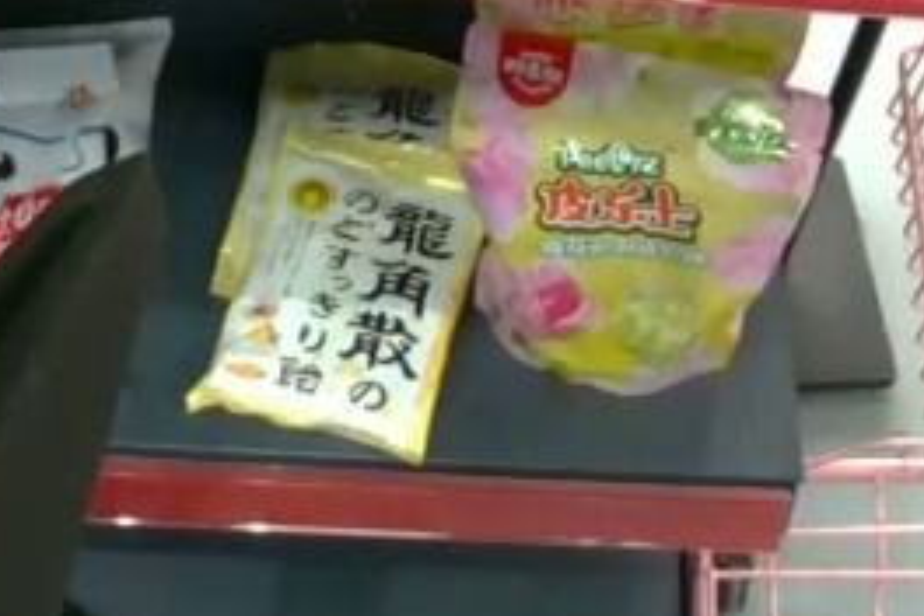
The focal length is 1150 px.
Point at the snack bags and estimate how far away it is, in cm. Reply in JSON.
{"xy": [407, 253], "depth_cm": 64.8}
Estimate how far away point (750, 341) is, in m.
0.64
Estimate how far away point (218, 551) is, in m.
0.96
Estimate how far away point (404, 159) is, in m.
0.68
